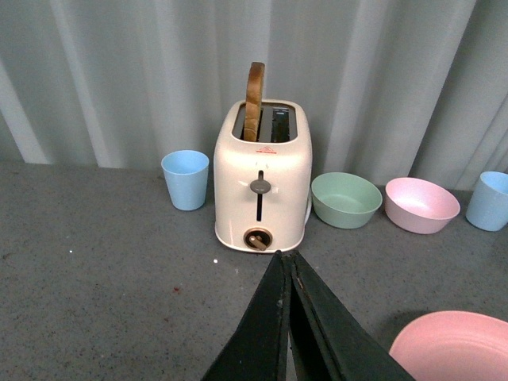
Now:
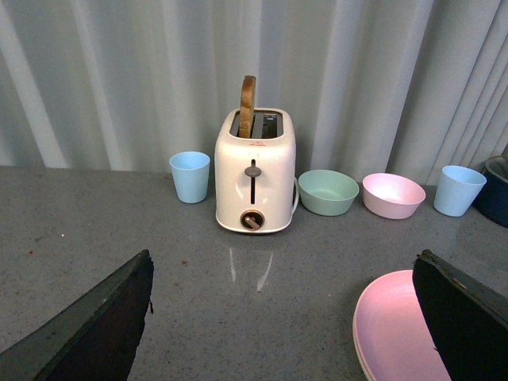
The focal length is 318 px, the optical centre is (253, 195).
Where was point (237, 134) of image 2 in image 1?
[242, 135]
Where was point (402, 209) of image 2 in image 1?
[432, 224]
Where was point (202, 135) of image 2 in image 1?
[201, 129]
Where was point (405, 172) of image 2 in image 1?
[432, 174]
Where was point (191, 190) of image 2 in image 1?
[187, 196]
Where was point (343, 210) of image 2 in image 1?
[362, 223]
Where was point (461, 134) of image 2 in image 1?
[502, 134]
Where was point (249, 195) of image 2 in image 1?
[255, 211]
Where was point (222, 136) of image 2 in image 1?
[224, 138]
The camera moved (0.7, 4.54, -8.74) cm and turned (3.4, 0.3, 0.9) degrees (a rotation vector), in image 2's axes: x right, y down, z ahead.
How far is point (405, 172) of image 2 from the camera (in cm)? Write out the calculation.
In image 1: (432, 174)
Lens distortion: small
With the camera's turn undone = (432, 174) rotated by (-3.4, -0.3, -0.9) degrees = (429, 190)
Parallax in x = 429 - 405 = 24 px
Pixels from centre = 429 - 253 = 176 px
Depth = (focal length · move right - pixels from centre · move ahead) / parallax = (318 · 0.7 - 176 · (-8.74)) / 24 = (222.6 - (-1538.24)) / 24 = 1760.84 / 24 = 73.4 cm
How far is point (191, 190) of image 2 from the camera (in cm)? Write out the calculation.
In image 1: (187, 196)
Lens distortion: small
With the camera's turn undone = (187, 196) rotated by (-3.4, -0.3, -0.9) degrees = (185, 216)
Parallax in y = 216 - 190 = 26 px
Pixels from centre = 216 - 195 = 21 px
Depth = (focal length · move down - pixels from centre · move ahead) / parallax = (318 · 4.54 - 21 · (-8.74)) / 26 = (1443.72 - (-183.54)) / 26 = 1627.26 / 26 = 62.6 cm
